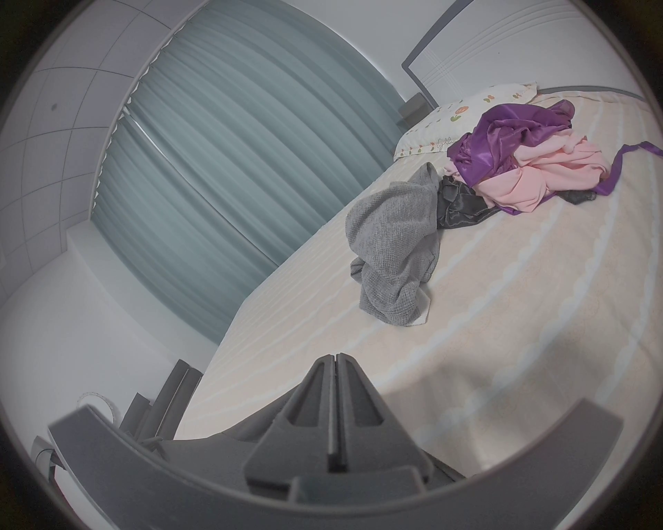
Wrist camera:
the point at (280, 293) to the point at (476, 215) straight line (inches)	27.8
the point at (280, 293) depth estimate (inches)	29.1
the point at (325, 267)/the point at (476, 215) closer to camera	point at (476, 215)
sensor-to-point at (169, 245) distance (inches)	57.0
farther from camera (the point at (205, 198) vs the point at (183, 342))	point at (183, 342)
